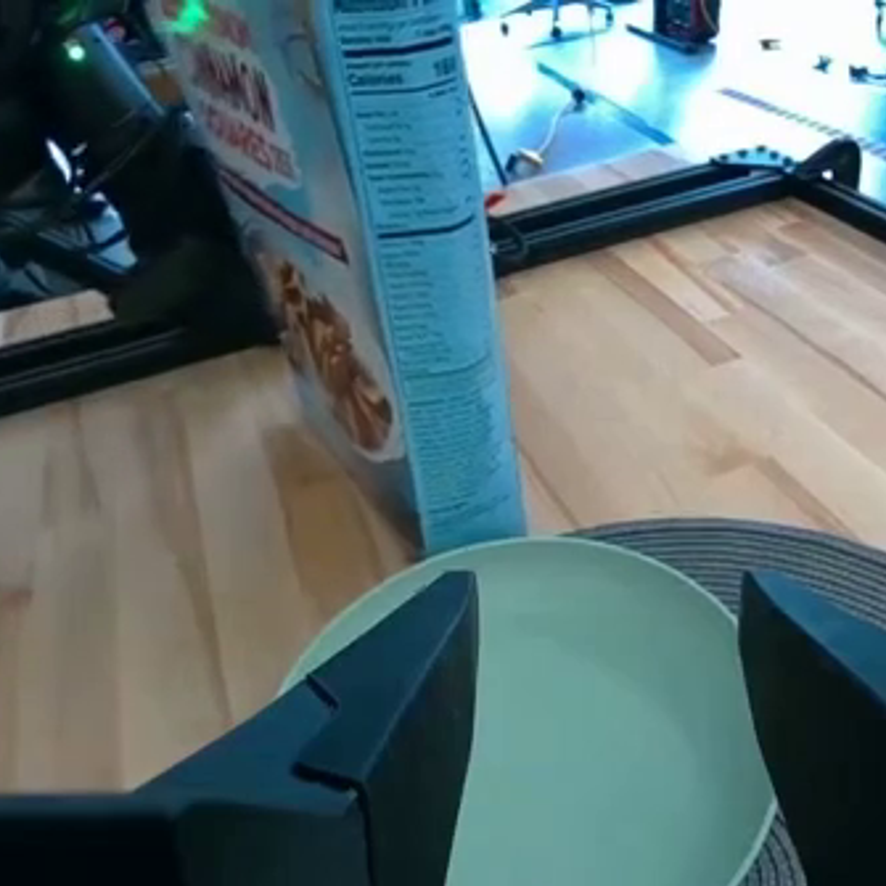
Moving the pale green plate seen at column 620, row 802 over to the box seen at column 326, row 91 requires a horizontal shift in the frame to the left.
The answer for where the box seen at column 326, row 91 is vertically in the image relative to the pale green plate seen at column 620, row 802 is up.
